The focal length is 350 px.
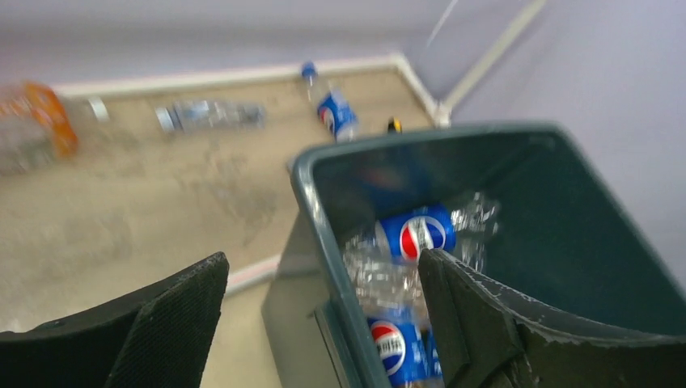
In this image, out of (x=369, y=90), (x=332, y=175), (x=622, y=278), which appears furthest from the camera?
(x=369, y=90)

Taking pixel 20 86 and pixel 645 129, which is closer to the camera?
pixel 20 86

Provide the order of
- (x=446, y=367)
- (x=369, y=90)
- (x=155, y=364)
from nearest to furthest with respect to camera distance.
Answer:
(x=155, y=364)
(x=446, y=367)
(x=369, y=90)

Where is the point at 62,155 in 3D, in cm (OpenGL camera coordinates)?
(-39.8, 5.6, -48.3)

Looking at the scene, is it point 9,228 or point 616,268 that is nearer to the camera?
point 616,268

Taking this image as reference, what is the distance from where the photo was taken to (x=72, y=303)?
420 millimetres

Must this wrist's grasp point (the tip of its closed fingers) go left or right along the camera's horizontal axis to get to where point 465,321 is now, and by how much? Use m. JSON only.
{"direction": "right", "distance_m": 0.041}

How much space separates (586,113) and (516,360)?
2.510ft

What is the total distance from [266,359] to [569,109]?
28.32 inches

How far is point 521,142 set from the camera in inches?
14.41

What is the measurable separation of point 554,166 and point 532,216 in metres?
0.06

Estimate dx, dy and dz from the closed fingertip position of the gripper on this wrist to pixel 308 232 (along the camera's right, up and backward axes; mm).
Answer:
(-18, 1, -75)

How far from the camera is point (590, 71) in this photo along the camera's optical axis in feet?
2.13

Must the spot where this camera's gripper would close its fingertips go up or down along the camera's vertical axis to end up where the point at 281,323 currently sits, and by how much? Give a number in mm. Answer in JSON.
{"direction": "down", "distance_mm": 123}

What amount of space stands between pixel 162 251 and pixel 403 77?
27.29 inches

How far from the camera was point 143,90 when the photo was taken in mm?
590

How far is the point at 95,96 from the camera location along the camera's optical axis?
1.819 ft

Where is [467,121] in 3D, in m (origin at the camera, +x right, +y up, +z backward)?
(0.311, 0.191, -0.899)

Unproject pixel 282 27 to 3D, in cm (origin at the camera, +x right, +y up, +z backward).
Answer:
(-12.2, 31.7, -65.6)

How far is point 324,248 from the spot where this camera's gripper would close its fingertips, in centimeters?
6.0

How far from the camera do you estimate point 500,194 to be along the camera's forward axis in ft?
1.40

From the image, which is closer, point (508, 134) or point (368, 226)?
point (508, 134)

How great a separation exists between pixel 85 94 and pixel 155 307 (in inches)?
24.23

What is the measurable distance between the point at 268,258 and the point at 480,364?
0.48m

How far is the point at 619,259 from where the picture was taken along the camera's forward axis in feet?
1.07

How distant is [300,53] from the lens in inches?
29.05

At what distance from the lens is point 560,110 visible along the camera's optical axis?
711 millimetres
